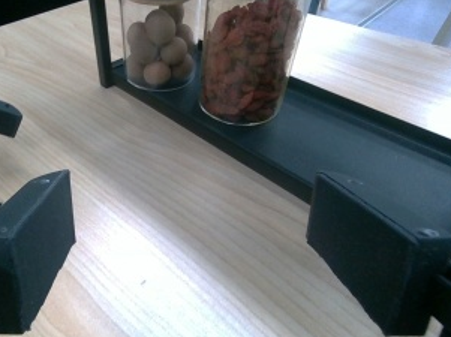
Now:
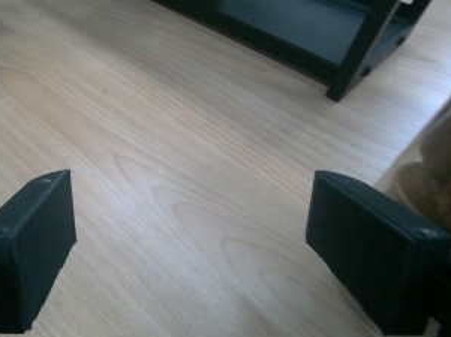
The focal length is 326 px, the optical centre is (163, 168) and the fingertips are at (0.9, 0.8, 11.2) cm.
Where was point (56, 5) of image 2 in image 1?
[76, 133]
